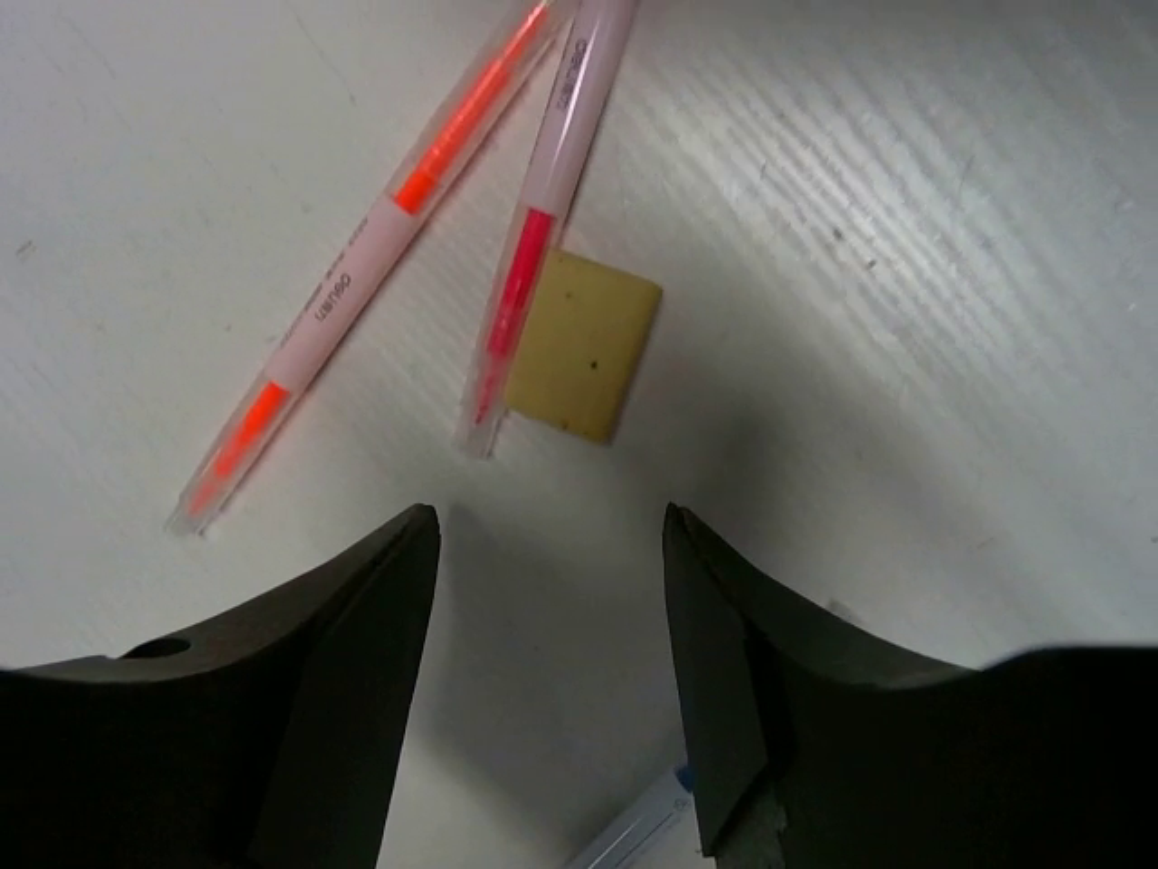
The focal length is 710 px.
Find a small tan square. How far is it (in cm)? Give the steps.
Location: (583, 344)
Endpoints: (553, 427), (609, 266)
Size in the image = sqrt((609 - 553)**2 + (427 - 266)**2) = 170 px
Actual size ~ 3.3 cm
Depth = focal length * actual size / size in the image = 710 * 3.3 / 170 = 13.8 cm
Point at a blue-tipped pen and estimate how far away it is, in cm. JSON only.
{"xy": [634, 839], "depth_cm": 16.8}
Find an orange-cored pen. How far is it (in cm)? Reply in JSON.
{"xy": [371, 281], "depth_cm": 15.1}
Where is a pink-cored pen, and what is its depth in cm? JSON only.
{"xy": [543, 238], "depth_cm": 13.8}
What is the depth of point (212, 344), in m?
0.166
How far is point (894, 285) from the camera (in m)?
0.131
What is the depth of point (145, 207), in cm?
16.2
